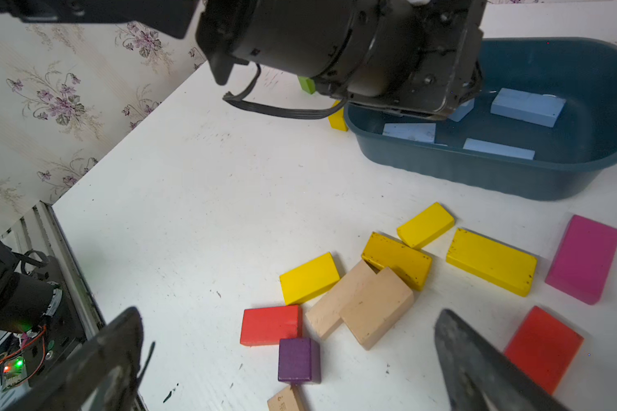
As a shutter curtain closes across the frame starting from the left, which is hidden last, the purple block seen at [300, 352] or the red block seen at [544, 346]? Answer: the red block
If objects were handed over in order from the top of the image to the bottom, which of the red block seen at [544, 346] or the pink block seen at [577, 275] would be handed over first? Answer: the pink block
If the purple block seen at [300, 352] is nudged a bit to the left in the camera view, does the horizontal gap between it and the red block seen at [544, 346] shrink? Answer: no
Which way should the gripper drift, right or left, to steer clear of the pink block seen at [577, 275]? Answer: left
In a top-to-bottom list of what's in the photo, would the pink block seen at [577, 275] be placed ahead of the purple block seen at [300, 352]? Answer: yes
